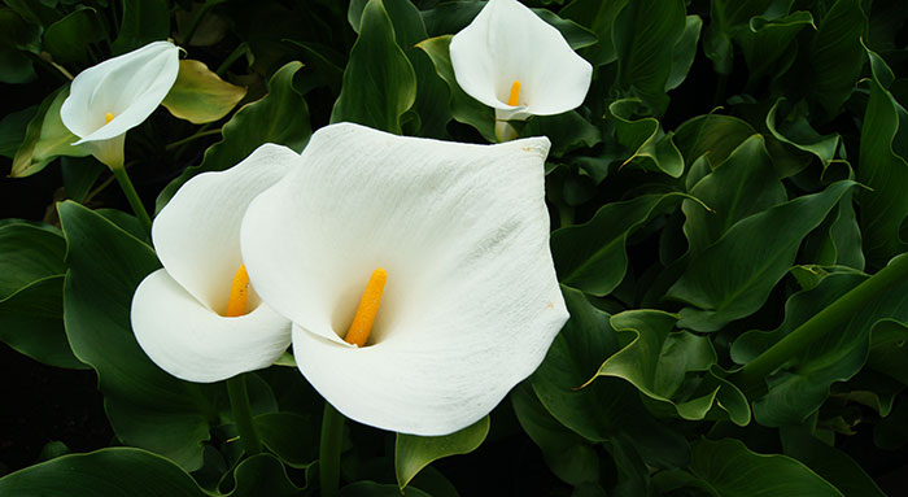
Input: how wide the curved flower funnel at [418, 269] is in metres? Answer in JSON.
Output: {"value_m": 0.122}
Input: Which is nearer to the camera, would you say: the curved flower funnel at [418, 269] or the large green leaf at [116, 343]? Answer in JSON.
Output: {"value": "curved flower funnel"}
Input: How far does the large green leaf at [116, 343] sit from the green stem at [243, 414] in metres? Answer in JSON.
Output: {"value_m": 0.082}
